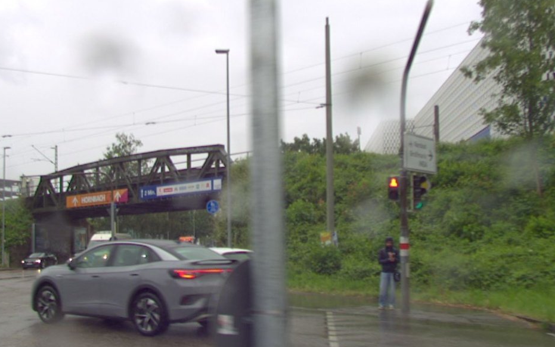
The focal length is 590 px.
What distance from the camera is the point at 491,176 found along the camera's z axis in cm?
2616

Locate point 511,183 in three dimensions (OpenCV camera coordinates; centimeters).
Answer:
(906, 46, 2444)

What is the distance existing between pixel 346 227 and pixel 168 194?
71.1ft

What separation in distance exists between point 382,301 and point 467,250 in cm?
681

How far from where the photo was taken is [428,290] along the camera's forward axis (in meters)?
17.3

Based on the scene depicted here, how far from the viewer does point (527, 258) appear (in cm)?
1733

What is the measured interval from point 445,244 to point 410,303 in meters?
5.81

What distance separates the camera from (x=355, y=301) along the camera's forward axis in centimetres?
1823

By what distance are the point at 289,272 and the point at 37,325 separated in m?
9.24

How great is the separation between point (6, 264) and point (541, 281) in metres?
45.9

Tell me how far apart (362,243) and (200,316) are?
14840 mm

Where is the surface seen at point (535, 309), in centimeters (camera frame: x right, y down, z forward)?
(529, 277, 1277)

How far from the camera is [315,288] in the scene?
61.8 ft

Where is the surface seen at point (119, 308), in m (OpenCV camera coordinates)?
(-2.70, 2.23, 9.80)

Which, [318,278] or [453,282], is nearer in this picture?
[453,282]

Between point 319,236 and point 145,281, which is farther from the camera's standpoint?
point 319,236

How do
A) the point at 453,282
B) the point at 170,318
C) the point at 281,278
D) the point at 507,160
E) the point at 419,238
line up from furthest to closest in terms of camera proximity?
the point at 507,160
the point at 419,238
the point at 453,282
the point at 170,318
the point at 281,278

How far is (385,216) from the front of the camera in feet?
83.3

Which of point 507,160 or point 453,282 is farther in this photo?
point 507,160

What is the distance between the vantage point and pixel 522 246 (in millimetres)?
18640

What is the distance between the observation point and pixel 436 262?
18.5 m

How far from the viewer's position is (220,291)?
29.2 ft

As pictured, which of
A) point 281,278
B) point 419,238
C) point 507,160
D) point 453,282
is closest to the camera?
point 281,278
